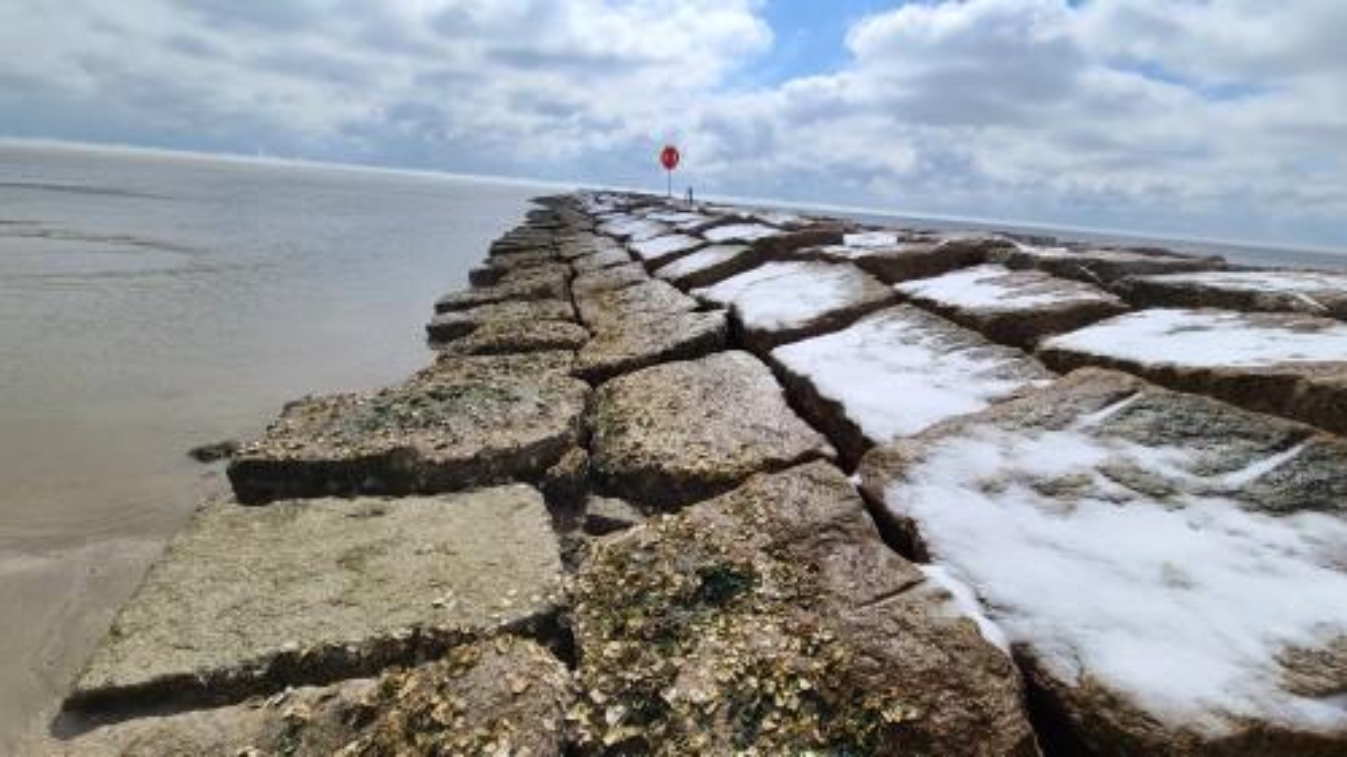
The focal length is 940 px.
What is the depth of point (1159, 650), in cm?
201.7
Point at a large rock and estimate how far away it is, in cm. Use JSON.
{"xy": [370, 712], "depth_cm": 221.0}
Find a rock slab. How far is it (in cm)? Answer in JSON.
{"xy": [327, 594], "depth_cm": 271.6}
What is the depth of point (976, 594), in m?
2.285
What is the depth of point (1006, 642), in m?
2.149
